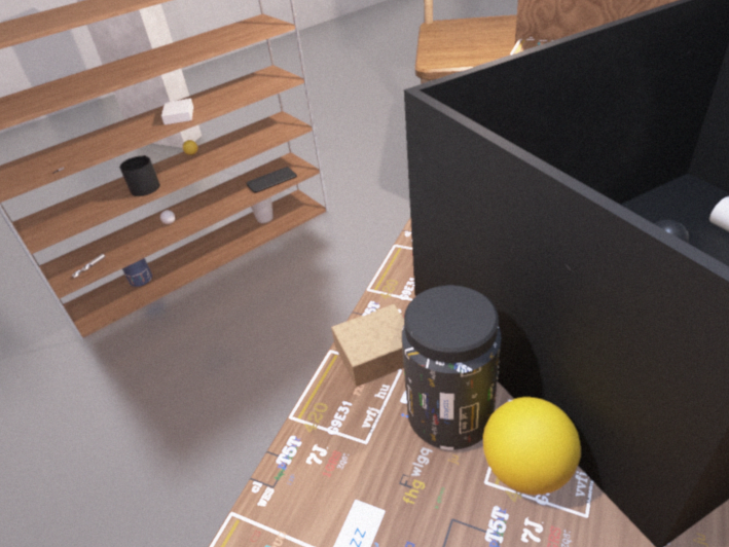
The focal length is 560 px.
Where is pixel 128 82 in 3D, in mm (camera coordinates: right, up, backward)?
(-543, 438, -1288)

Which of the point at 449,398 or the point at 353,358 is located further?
the point at 353,358

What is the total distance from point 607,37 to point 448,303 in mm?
299

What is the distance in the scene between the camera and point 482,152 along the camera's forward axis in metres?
0.38

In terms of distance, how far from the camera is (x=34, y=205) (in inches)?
82.29

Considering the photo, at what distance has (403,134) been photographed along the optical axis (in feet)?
7.31

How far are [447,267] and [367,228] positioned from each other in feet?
4.24

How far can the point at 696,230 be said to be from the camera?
612 mm

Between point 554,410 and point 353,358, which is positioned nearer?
point 554,410

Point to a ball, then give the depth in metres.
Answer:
(532, 446), 0.373 metres

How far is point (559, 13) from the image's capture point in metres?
1.06

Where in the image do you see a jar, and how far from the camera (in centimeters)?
(450, 365), 37.8 centimeters

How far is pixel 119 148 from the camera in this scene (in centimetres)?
136.0

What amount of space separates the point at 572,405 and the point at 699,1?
0.41 meters

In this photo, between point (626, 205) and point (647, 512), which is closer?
point (647, 512)

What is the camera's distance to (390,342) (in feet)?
1.63

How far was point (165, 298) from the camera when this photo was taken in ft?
5.29

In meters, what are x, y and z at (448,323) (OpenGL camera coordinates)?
(0.058, -0.034, -0.385)

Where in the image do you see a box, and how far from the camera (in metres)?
(371,344), 0.497 metres

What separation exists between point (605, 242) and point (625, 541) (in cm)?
21.5
